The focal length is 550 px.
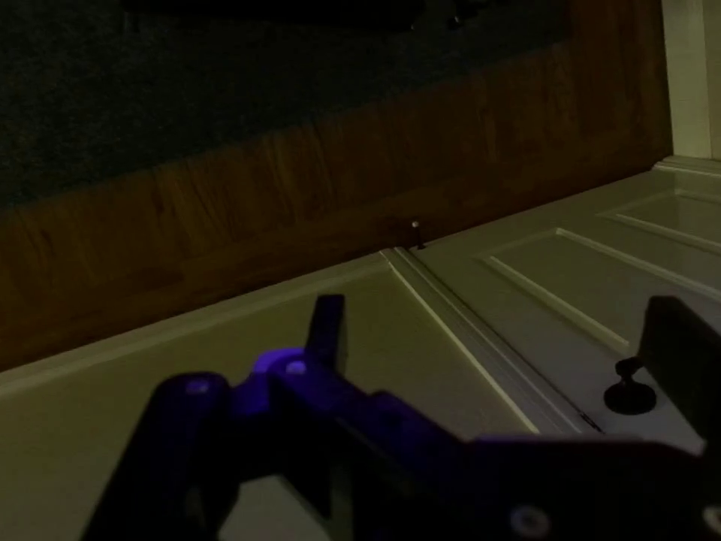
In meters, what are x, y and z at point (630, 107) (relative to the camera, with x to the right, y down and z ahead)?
(0.776, -0.467, 1.543)

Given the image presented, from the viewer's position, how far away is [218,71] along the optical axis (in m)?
1.279

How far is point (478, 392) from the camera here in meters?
0.821

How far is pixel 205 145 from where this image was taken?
132.1 cm

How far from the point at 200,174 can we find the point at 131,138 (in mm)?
170

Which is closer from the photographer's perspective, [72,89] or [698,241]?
[698,241]

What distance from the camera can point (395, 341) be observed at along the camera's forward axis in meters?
1.041

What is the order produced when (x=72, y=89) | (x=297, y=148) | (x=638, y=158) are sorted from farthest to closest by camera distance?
(x=638, y=158)
(x=297, y=148)
(x=72, y=89)

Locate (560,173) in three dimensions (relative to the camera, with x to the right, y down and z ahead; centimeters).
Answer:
(57.7, -28.0, 155.9)

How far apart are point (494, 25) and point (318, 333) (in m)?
1.435

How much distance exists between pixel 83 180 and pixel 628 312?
3.873ft

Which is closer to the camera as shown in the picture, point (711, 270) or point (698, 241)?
point (711, 270)

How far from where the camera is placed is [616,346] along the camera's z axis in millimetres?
831

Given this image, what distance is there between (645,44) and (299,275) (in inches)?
45.56

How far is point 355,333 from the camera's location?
3.658 feet

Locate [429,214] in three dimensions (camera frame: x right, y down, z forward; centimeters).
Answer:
(19.3, -15.5, 152.0)

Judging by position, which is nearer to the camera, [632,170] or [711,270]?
[711,270]

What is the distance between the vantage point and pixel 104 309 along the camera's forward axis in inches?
56.45

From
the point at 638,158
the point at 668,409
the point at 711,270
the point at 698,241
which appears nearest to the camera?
the point at 668,409

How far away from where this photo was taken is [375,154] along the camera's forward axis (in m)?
1.446

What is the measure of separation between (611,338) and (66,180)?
1.188m

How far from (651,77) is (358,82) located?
858 mm

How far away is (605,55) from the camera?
4.880ft
